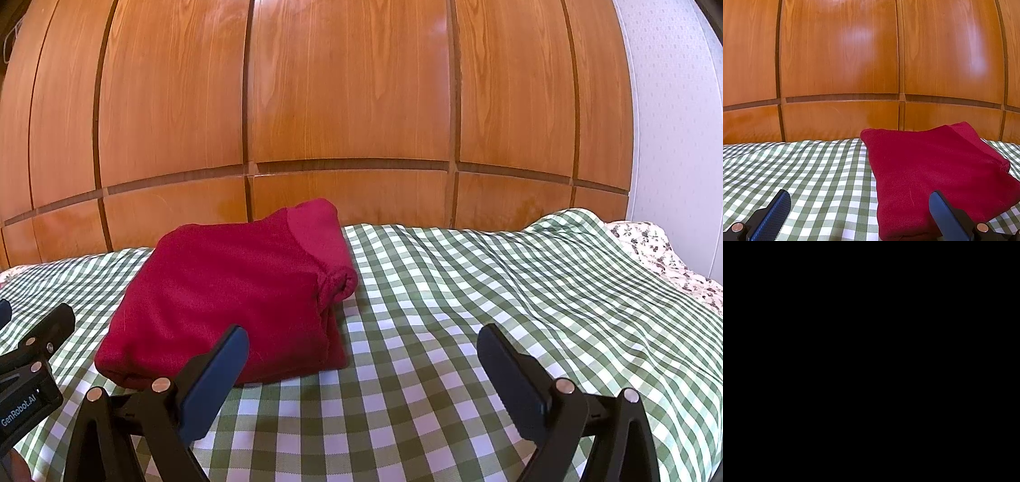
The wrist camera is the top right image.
farther item, the green-and-white checked cloth at pixel <818, 181> vs point <945, 117>:
point <945, 117>
nearer the camera, point <775, 85> or point <746, 152>:
point <746, 152>
point <776, 188> depth value:
10.0 inches
distance camera to point <928, 72>:
17.6 inches
